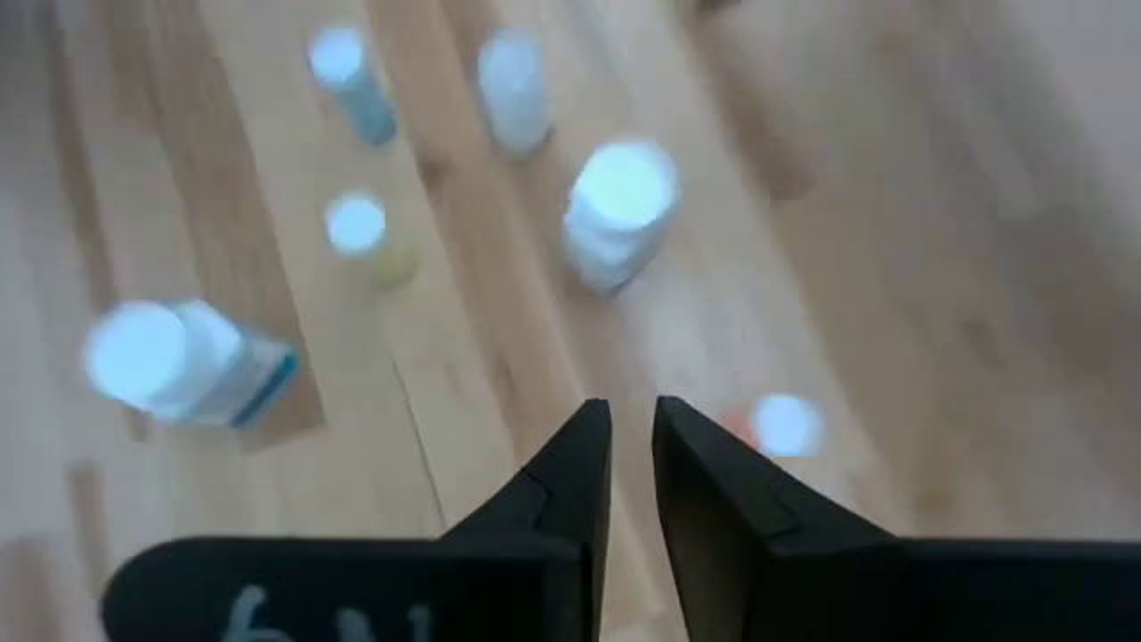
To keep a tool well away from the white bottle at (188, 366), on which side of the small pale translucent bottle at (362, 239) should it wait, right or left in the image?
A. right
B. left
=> A
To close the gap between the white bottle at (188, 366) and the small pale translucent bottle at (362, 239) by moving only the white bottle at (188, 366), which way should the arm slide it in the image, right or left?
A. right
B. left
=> A
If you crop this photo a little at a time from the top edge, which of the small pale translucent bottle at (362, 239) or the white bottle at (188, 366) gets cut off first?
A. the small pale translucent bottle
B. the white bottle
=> A
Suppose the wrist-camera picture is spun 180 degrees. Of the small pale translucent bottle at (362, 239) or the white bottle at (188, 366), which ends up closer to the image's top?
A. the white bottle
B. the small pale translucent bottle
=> A
